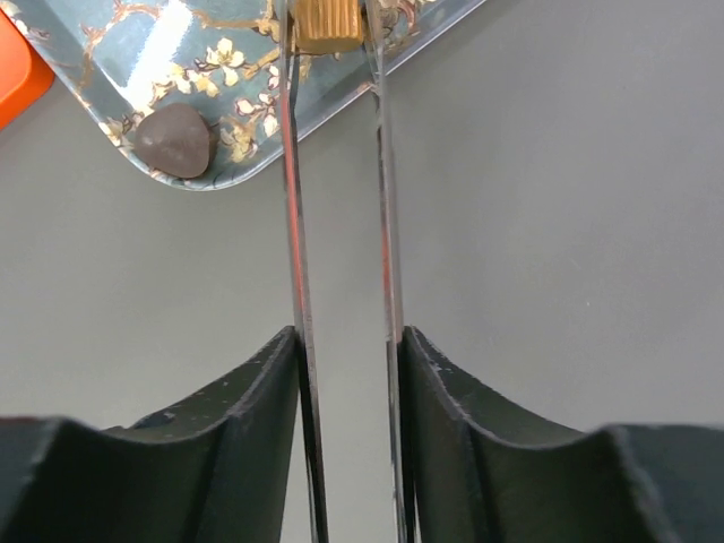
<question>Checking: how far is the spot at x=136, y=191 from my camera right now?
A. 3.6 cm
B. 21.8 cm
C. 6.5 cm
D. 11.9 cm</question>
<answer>B</answer>
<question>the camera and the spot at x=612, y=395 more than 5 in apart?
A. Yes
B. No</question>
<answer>A</answer>
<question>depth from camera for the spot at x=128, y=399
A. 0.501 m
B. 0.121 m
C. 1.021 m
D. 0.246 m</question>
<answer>D</answer>
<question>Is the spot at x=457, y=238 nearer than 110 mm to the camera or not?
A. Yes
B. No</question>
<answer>B</answer>
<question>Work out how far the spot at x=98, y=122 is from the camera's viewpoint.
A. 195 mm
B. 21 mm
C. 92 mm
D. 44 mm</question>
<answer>A</answer>
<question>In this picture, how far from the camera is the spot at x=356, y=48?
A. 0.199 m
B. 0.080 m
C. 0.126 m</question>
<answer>A</answer>
